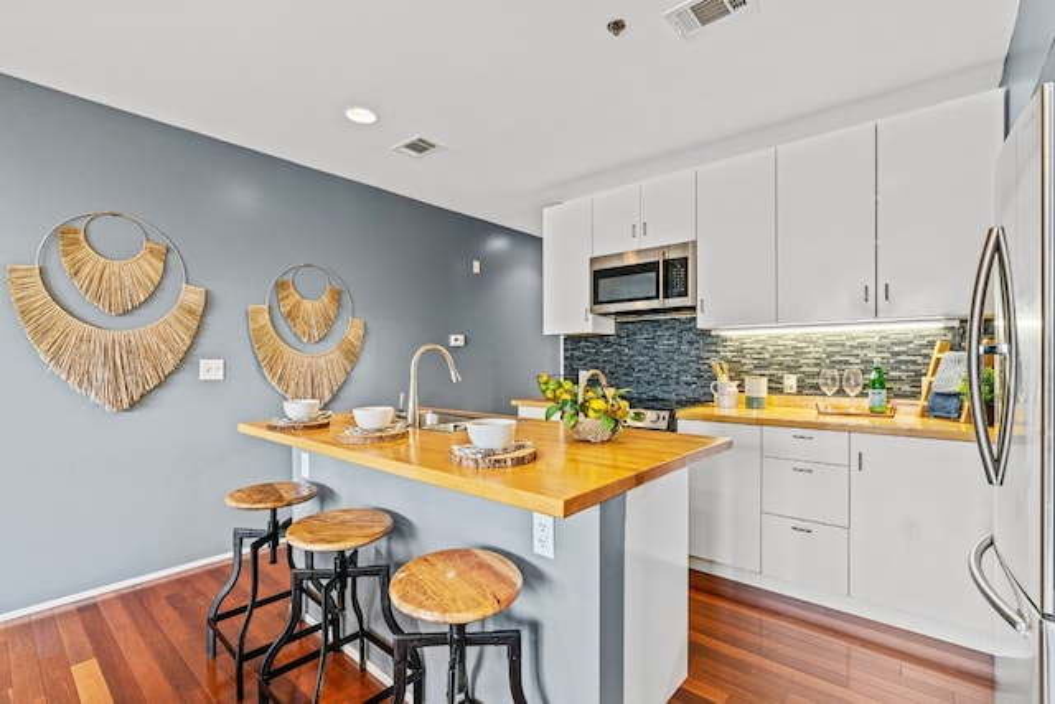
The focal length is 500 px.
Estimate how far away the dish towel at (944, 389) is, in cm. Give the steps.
Edges: (951, 350), (943, 418)
Real size ≈ 32.3 cm
Apparent size = √((951 - 943)² + (418 - 350)²) = 68 px
Depth = focal length × real size / apparent size = 500 × 32.3 / 68 = 237.5 cm
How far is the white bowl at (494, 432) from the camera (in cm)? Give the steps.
Edges: (467, 434), (515, 434)
Real size ≈ 13.9 cm
Apparent size = 515 - 467 = 48 px
Depth = focal length × real size / apparent size = 500 × 13.9 / 48 = 144.8 cm
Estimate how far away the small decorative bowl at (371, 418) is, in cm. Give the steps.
Edges: (352, 417), (395, 416)
Real size ≈ 15.7 cm
Apparent size = √((395 - 352)² + (417 - 416)²) = 43 px
Depth = focal length × real size / apparent size = 500 × 15.7 / 43 = 182.6 cm
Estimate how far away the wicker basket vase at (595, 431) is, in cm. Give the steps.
Edges: (572, 427), (616, 433)
Real size ≈ 15.2 cm
Apparent size = √((616 - 572)² + (433 - 427)²) = 44 px
Depth = focal length × real size / apparent size = 500 × 15.2 / 44 = 172.7 cm
